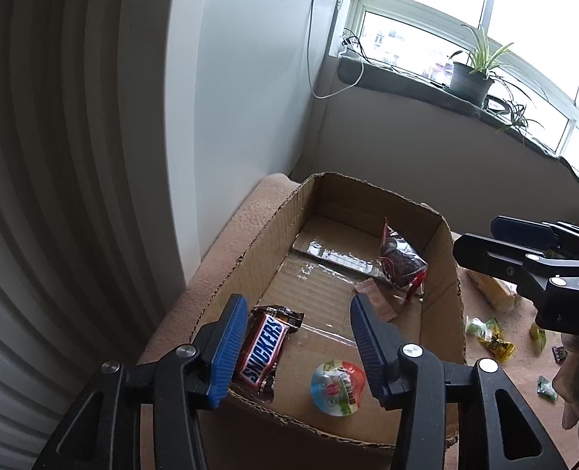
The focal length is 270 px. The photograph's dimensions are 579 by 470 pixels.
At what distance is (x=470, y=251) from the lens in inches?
4.63

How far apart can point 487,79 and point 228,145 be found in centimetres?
81.7

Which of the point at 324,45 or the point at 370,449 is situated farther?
the point at 324,45

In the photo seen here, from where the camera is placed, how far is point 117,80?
0.12 m

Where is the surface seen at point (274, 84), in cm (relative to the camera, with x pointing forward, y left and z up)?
(32.3, 2.2, 20.7)

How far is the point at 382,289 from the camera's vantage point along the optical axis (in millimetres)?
257

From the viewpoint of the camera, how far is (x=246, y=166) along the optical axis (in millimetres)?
331

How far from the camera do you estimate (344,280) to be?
0.26 m

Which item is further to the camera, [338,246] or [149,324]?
[149,324]

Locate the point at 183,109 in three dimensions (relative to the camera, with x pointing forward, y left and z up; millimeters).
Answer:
(143, 67, 78)

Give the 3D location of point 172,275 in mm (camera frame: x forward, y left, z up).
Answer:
(221, 106, -36)

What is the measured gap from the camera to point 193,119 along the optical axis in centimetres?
16.2

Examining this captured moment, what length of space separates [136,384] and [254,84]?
29.0 centimetres

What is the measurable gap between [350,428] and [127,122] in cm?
25.5

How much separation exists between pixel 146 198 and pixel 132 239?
6.3 cm

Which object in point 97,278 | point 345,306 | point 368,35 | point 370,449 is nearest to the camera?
point 370,449

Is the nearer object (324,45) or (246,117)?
(246,117)

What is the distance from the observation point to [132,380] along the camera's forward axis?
6.5 cm

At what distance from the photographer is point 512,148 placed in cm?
58.1

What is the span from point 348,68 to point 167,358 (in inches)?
29.77

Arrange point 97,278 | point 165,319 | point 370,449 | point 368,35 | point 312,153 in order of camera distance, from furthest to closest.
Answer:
point 368,35
point 312,153
point 97,278
point 165,319
point 370,449

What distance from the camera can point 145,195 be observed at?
0.551ft

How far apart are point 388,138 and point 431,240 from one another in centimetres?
51.8
